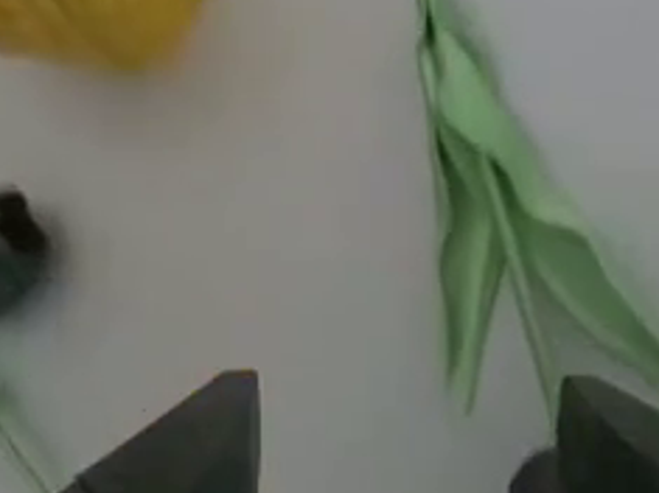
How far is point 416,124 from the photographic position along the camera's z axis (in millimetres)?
229

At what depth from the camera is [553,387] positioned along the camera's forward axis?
21.0 centimetres

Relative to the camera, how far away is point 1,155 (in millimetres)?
284

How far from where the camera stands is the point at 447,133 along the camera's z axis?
21.6cm

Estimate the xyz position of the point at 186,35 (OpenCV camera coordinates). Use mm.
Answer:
(-41, -60, 258)

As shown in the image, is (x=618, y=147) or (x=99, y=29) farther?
(x=99, y=29)

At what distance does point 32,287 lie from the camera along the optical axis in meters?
0.274

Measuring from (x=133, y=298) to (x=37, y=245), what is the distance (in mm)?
31

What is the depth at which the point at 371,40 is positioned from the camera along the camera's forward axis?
0.768 ft

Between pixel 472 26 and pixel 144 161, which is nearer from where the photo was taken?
pixel 472 26

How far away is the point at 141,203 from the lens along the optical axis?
262mm

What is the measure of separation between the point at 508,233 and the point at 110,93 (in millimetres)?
128

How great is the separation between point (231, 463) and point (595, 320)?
14.0cm

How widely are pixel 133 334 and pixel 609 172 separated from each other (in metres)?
0.139

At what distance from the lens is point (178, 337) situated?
25.5 cm

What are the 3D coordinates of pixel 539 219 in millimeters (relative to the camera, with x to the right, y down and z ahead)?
(48, -6, 207)

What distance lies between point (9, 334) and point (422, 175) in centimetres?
14.1

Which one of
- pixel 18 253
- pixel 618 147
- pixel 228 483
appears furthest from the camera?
pixel 18 253

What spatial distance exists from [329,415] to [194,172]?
0.078m

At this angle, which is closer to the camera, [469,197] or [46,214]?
[469,197]

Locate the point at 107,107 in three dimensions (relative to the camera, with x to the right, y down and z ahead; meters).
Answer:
(-0.066, -0.041, 0.268)

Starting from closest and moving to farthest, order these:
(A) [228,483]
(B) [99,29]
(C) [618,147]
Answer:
(A) [228,483], (C) [618,147], (B) [99,29]

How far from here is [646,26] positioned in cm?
20.4
